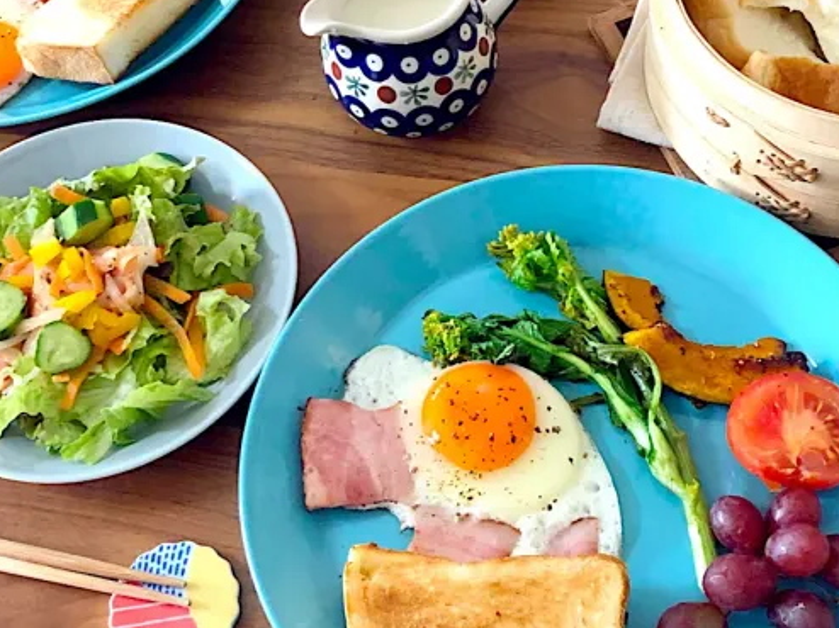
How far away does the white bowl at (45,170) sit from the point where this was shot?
75.4 centimetres
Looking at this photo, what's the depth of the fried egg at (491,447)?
66.4 centimetres
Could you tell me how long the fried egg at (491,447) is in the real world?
12.0 centimetres
